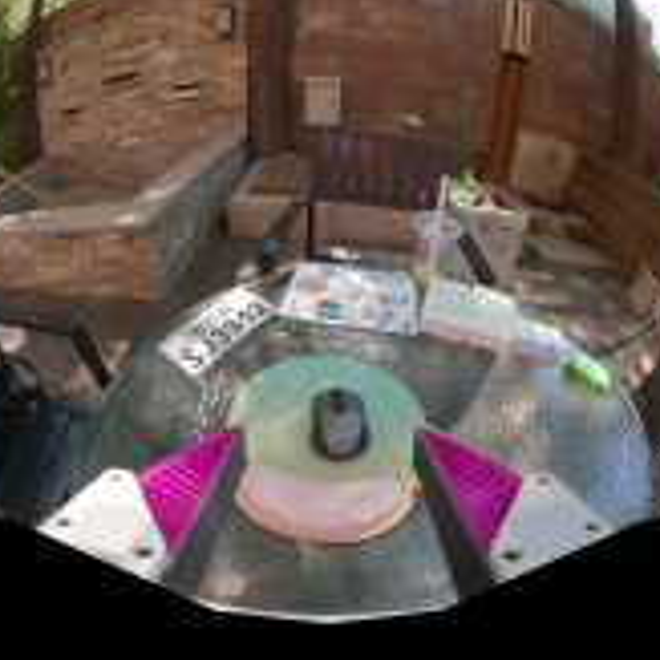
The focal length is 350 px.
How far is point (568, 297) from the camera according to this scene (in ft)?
6.362

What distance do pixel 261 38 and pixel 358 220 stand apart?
1.786 m

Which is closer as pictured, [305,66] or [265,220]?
[265,220]

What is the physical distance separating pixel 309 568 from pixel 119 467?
0.228 meters

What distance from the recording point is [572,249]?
99.09 inches

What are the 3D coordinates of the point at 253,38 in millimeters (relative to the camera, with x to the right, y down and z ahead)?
(-627, -2330, 2073)

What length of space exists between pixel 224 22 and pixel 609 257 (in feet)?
12.846

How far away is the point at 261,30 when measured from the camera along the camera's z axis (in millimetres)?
2015

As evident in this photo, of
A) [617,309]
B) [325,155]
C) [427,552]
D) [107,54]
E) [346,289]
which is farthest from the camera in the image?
[107,54]

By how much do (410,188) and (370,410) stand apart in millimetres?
964

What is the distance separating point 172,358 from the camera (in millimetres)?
447

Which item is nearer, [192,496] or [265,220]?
[192,496]

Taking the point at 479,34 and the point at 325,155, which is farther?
the point at 479,34

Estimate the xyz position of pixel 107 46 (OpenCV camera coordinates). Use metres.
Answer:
(-2.184, -2.677, 1.986)

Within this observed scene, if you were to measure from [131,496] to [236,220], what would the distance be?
227.8cm

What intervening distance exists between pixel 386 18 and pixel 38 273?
3.355 metres

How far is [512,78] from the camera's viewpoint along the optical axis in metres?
1.489

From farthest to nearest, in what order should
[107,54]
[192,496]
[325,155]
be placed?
[107,54], [325,155], [192,496]

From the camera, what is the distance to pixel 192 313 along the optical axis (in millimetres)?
519

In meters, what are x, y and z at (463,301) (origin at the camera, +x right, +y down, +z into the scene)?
(0.214, -0.043, 0.539)

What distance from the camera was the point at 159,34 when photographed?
2.009 meters

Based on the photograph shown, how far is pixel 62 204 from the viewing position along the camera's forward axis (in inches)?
103.25

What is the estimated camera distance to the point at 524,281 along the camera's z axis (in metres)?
2.042
